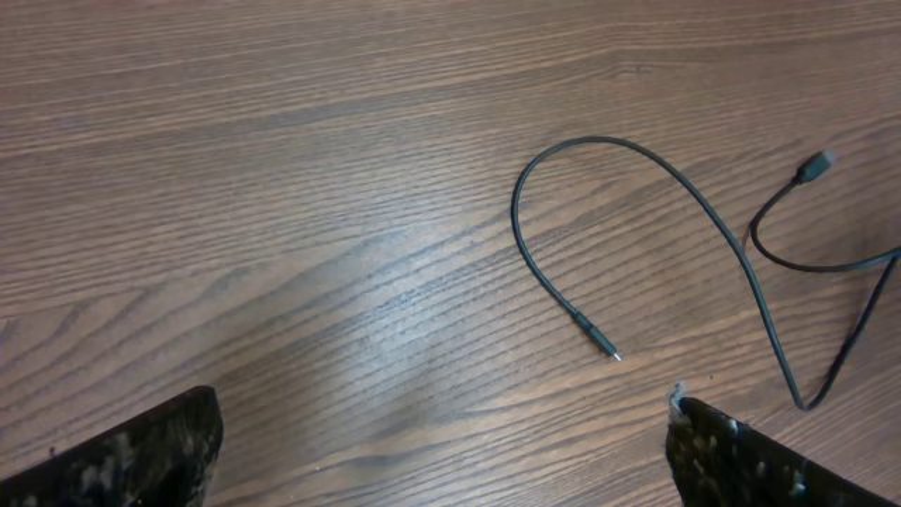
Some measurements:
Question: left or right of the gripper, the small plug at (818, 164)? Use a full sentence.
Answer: In the photo, the small plug at (818, 164) is found to the right of the gripper.

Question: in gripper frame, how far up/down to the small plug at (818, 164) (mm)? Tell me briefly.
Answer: It's 27 mm down in the gripper's frame.

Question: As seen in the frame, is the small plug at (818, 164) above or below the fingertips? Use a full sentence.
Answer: The small plug at (818, 164) appears above the fingertips in the frame.

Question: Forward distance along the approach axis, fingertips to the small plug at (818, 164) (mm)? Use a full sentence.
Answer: To be level with the small plug at (818, 164), the gripper must still advance 306 mm.

